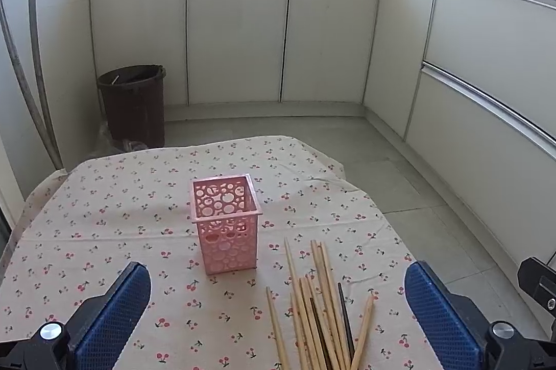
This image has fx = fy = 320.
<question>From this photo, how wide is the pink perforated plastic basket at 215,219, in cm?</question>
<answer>6.8cm.</answer>
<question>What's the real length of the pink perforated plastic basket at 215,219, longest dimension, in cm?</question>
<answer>12.0cm.</answer>
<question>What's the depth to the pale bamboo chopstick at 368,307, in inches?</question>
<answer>13.8in.</answer>
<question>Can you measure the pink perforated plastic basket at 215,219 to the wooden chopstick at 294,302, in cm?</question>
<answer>14.0cm.</answer>
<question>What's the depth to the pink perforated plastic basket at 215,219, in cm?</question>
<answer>33.0cm.</answer>
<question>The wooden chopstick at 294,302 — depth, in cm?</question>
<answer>36.0cm.</answer>
